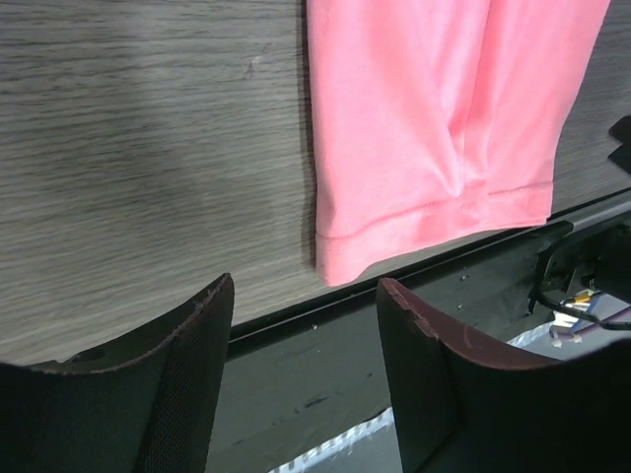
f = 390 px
> I want to know how far point (220,286) is from the camera. [metres]
0.133 m
> Determine whether point (171,39) is positioned at a distance of less than 0.1 m from the camera. Return a boolean.
false
> For this image, determine the depth of point (315,66). [metres]
0.154 m
> Determine the distance from point (499,280) to point (479,101). [metres]
0.156 m
> distance point (71,187) and point (171,39)
[metres]
0.061 m
> closest to cam between point (499,280) and point (71,187)?
point (71,187)
